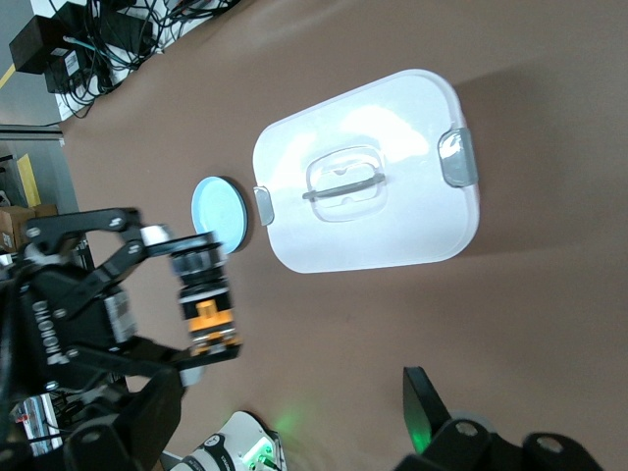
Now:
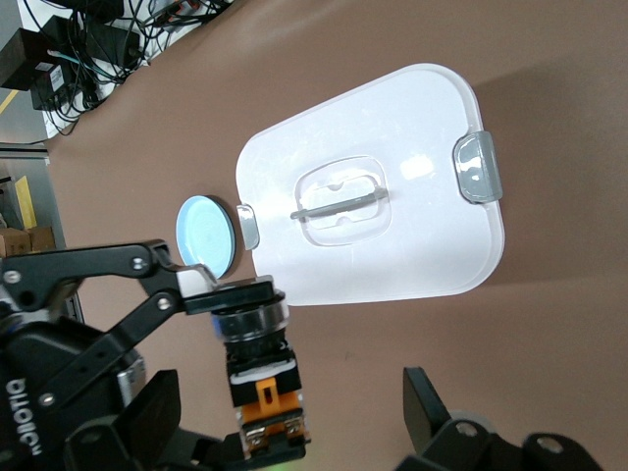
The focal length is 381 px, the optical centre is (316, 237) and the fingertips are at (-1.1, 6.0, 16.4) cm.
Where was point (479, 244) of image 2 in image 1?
[458, 220]
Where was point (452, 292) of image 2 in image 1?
[435, 260]
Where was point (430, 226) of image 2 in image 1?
[419, 205]
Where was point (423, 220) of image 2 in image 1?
[413, 200]
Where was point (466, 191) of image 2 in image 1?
[448, 177]
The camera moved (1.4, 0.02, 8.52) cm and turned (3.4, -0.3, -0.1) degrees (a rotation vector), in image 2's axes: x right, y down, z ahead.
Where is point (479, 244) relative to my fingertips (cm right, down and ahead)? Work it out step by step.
Same point in image 1: (458, 220)
Lens distortion: small
With the camera's turn undone = (458, 220) rotated by (-3.4, 0.3, 0.1) degrees = (460, 243)
Shift in x = 460 − 479 = -19 px
Pixels from centre = 460 − 316 = 144 px
Depth = (focal length × move right − pixels from centre × move ahead) ÷ shift = (381 × 1.4 − 144 × 8.52) ÷ (-19) = (533.4 − 1226.88) ÷ (-19) = -693.48 ÷ (-19) = 36.5 cm
Right of the camera = (x − centre x) × depth ÷ focal length = (479 − 316) × 36.5 ÷ 381 = 15.6 cm
Down from the camera = (y − centre y) × depth ÷ focal length = (244 − 237) × 36.5 ÷ 381 = 0.7 cm
Offset = (right, down, depth) − fingertips = (15.6, 0.7, 36.5) − (-1.1, 6.0, 16.4) = (16.7, -5.3, 20.1) cm
Would the fingertips close on that exact spot? no
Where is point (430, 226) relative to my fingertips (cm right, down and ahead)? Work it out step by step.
Same point in image 1: (419, 205)
Lens distortion: small
With the camera's turn undone = (419, 205) rotated by (-3.4, 0.3, 0.1) degrees = (421, 228)
Shift in x = 421 − 430 = -9 px, too small to triangulate
Depth ≈ 38.8 cm
Right of the camera = (x − centre x) × depth ÷ focal length = (430 − 316) × 38.8 ÷ 381 = 11.6 cm
Down from the camera = (y − centre y) × depth ÷ focal length = (226 − 237) × 38.8 ÷ 381 = -1.1 cm
Offset = (right, down, depth) − fingertips = (11.6, -1.1, 38.8) − (-1.1, 6.0, 16.4) = (12.7, -7.1, 22.4) cm
Would the fingertips close on that exact spot? no
